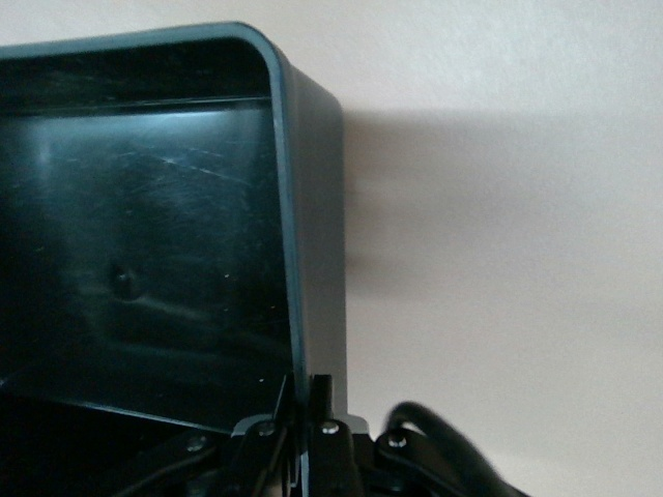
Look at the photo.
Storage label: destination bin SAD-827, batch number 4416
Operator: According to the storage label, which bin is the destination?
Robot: Bin SAD-827
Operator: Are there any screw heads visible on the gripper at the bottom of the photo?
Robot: Yes, there are.
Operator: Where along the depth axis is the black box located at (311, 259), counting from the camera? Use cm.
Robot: Approx. 14.0 cm
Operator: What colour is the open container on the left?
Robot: The container is black or very dark grey.
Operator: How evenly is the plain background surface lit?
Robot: It is unevenly lit, with a soft shadow to the right of the open container.
